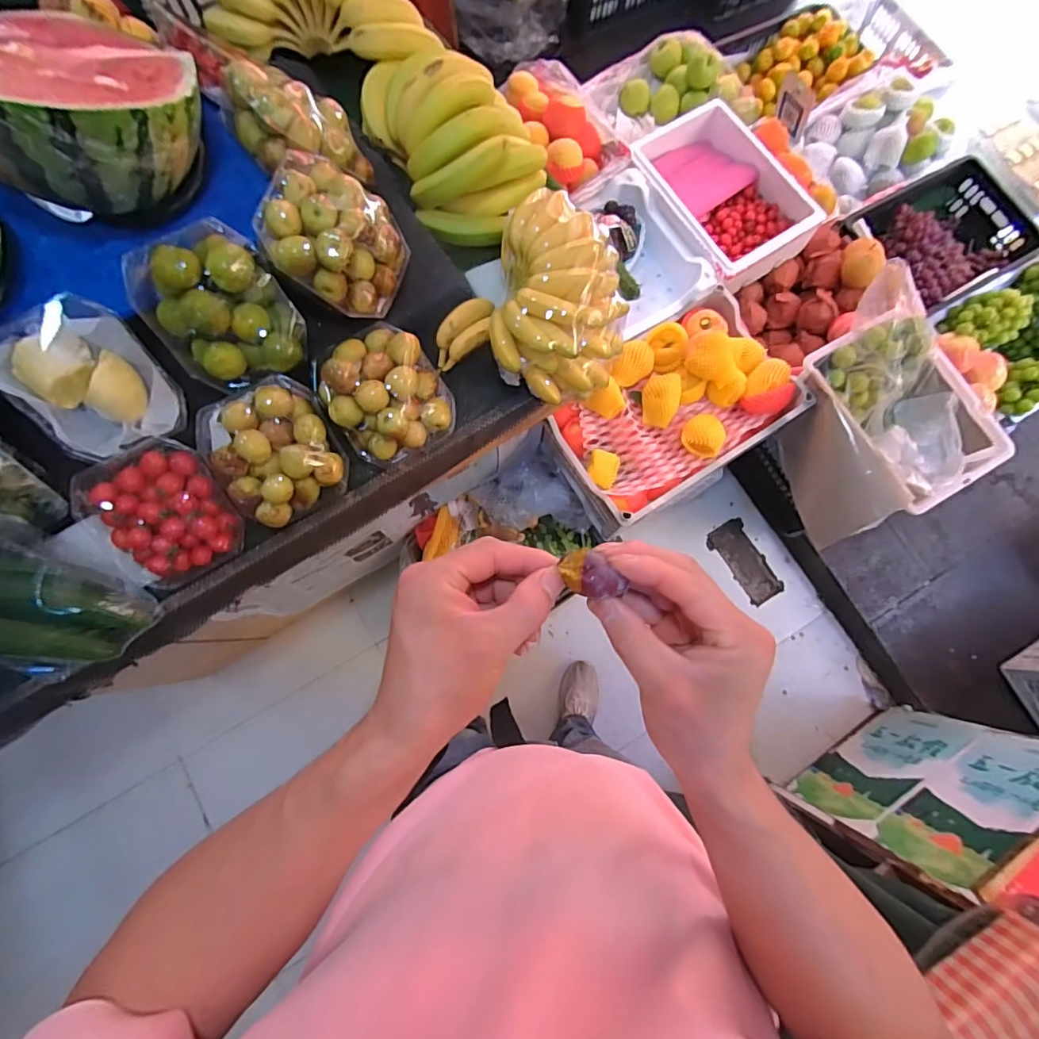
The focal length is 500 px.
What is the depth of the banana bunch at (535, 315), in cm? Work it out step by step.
Edge pixels: (562, 191), (447, 372)
Actual span ≈ 26.7 cm
Span in the image = √((562 - 447)² + (372 - 191)²) = 214 px
Distance from the camera = focal length · actual span / span in the image = 500 · 26.7 / 214 = 62.4 cm
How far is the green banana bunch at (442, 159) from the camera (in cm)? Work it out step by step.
Edge pixels: (372, 65), (498, 243)
Actual span ≈ 30.0 cm
Span in the image = √((498 - 372)² + (243 - 65)²) = 218 px
Distance from the camera = focal length · actual span / span in the image = 500 · 30.0 / 218 = 68.8 cm
